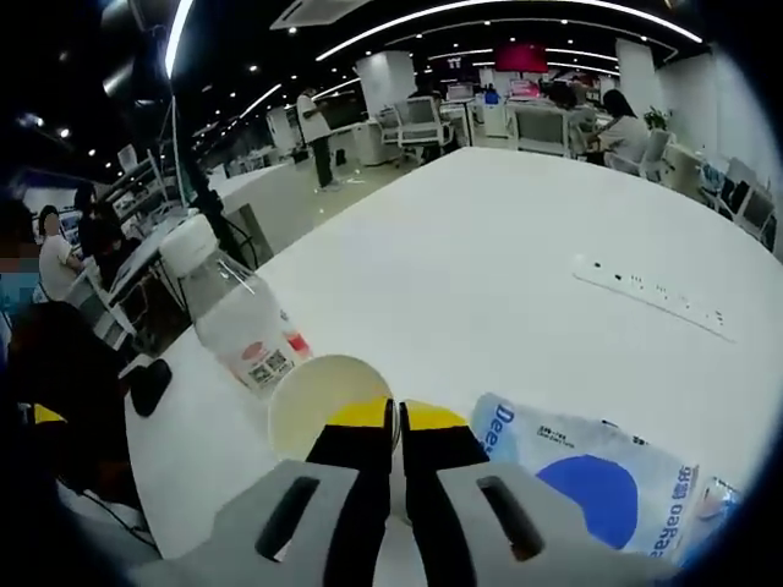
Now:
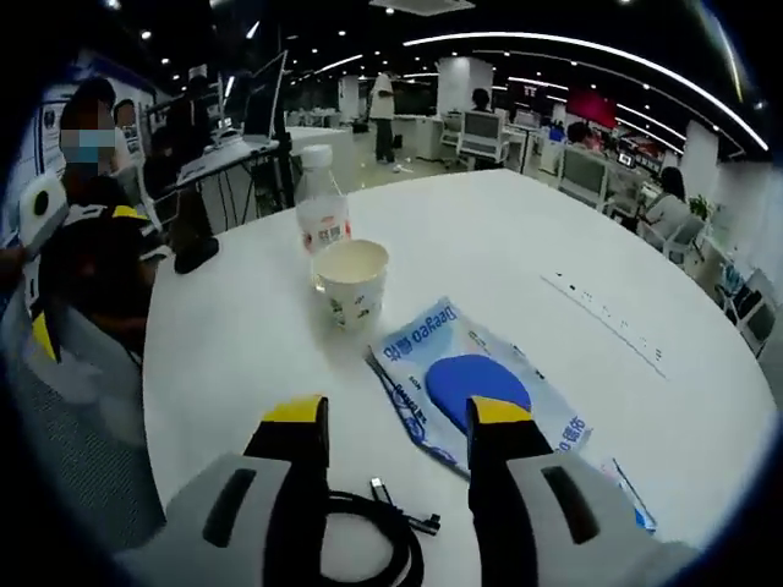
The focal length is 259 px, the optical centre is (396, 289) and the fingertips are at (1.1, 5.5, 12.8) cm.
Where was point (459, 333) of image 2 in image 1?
[526, 437]
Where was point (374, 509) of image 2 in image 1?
out of view
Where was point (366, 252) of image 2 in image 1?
[344, 372]
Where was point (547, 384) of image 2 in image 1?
[650, 448]
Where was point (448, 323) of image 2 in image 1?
[506, 429]
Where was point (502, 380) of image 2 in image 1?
[604, 479]
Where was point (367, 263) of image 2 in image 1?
[353, 387]
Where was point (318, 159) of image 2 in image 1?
[183, 259]
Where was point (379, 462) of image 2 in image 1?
out of view
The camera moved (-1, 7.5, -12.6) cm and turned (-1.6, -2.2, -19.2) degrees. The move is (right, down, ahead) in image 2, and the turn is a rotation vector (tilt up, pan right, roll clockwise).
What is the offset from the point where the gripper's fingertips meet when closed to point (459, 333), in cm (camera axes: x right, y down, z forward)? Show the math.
Match in image 1: (526, 437)
Lens distortion: too large to triangulate
Estimated depth ≈ 26.4 cm
Right of the camera ≈ 6.6 cm
Down from the camera ≈ 4.7 cm
From the fingertips = (right, down, depth) - fingertips = (6.6, 4.7, 26.4) - (1.1, 5.5, 12.8) = (5.5, -0.8, 13.6) cm
Between the fingers? no
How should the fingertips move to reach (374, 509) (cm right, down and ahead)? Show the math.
Match in image 1: out of view, so can't triangulate
Estimated depth ≈ 13.1 cm
Right of the camera ≈ -1.6 cm
Down from the camera ≈ 15.4 cm
From the fingertips = (right, down, depth) - fingertips = (-1.6, 15.4, 13.1) - (1.1, 5.5, 12.8) = (-2.7, 9.9, 0.3) cm
Between the fingers? no
